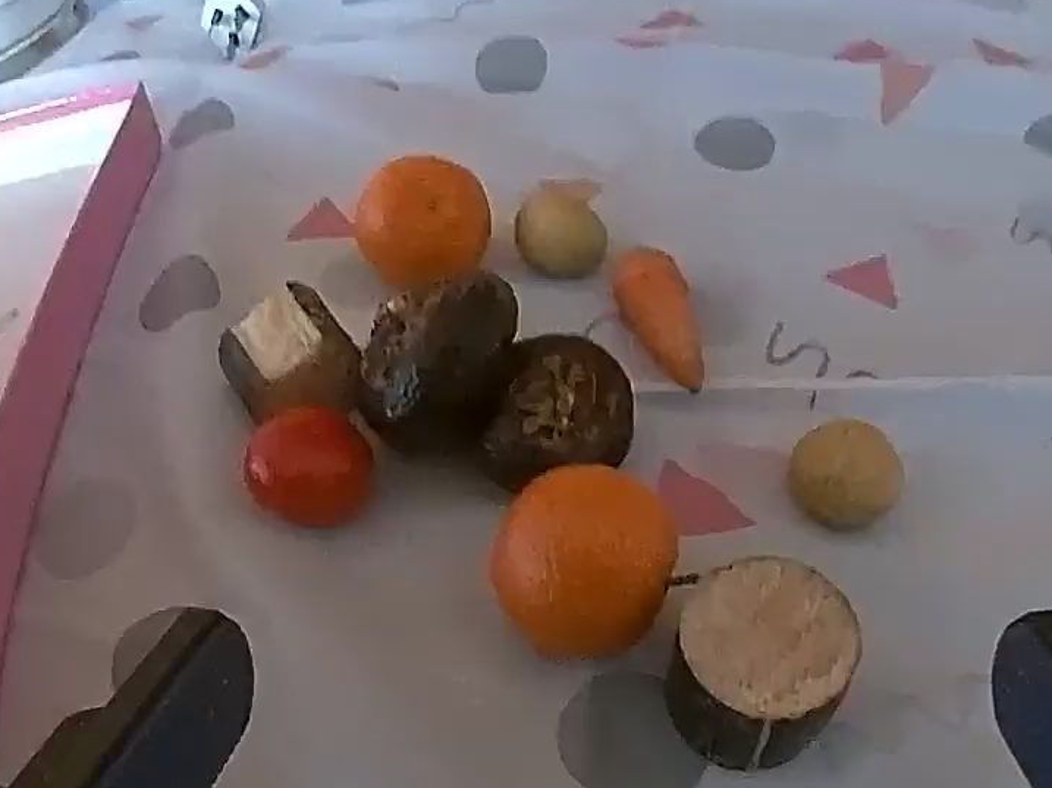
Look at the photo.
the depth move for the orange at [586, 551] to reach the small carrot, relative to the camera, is farther
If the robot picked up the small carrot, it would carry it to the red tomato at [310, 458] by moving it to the left in the frame.
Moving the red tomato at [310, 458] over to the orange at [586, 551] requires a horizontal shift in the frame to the right.
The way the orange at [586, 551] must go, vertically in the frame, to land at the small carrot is up.
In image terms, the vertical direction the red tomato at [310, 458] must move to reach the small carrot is up.
